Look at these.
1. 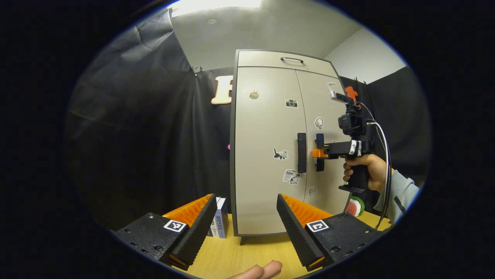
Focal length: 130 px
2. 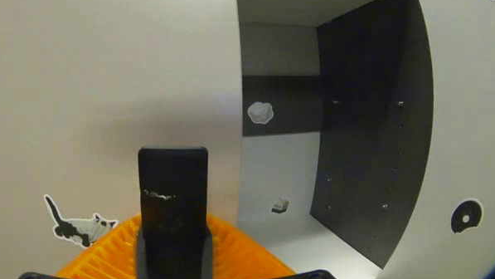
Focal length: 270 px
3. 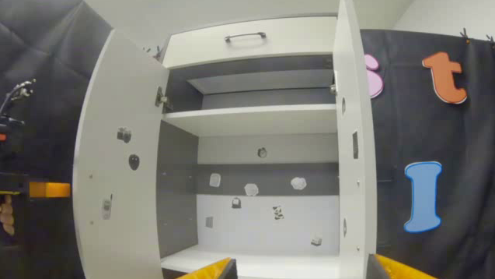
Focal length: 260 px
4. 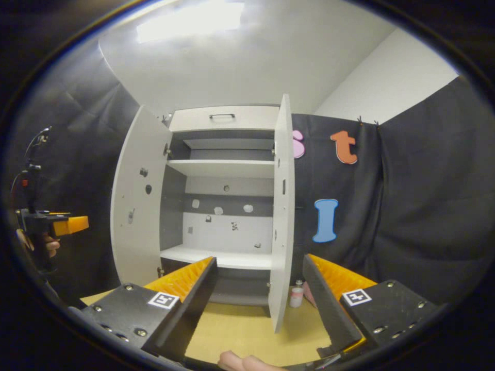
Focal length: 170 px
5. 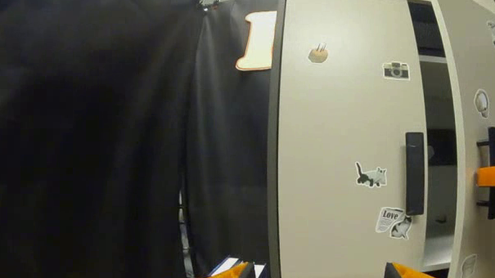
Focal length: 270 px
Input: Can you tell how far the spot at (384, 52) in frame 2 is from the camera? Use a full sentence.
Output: The spot at (384, 52) in frame 2 has a depth from the camera of 31.5 cm.
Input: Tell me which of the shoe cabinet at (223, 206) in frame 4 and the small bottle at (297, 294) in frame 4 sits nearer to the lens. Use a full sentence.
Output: Between the shoe cabinet at (223, 206) in frame 4 and the small bottle at (297, 294) in frame 4, the one that comes first in depth is the small bottle.
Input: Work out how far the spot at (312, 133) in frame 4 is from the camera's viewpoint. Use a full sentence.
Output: Seen from the camera, the spot at (312, 133) in frame 4 lies at a depth of 68.4 cm.
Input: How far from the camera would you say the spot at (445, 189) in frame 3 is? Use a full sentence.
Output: Seen from the camera, the spot at (445, 189) in frame 3 lies at a depth of 45.3 cm.
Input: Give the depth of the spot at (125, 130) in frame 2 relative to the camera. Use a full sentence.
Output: The distance between the camera and the spot at (125, 130) in frame 2 comes out to 14.0 cm.
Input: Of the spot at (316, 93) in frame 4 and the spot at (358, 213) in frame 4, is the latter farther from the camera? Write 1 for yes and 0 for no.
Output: 0
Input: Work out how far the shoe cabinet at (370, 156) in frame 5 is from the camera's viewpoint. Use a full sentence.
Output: The distance between the lens and the shoe cabinet at (370, 156) in frame 5 is 37.8 cm.
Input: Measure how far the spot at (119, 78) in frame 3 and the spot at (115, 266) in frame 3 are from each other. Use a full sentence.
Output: Measured in 3D, the distance from the spot at (119, 78) in frame 3 to the spot at (115, 266) in frame 3 is 34.4 cm.
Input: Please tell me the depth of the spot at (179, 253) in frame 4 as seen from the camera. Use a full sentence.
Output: The z-distance from the camera to the spot at (179, 253) in frame 4 is 48.7 cm.
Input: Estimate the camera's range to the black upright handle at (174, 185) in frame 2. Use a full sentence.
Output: Looking through the camera, the black upright handle at (174, 185) in frame 2 is about 11.1 cm away.
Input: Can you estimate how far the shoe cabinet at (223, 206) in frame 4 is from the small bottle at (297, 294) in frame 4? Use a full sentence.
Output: The 3D distance between the small bottle at (297, 294) in frame 4 and the shoe cabinet at (223, 206) in frame 4 comes to 45.4 cm.
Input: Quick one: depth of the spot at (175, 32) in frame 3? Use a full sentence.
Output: In camera coordinates, the spot at (175, 32) in frame 3 has a depth of 61.8 cm.
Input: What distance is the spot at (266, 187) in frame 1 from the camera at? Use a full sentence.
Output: The spot at (266, 187) in frame 1 has a depth from the camera of 38.7 cm.
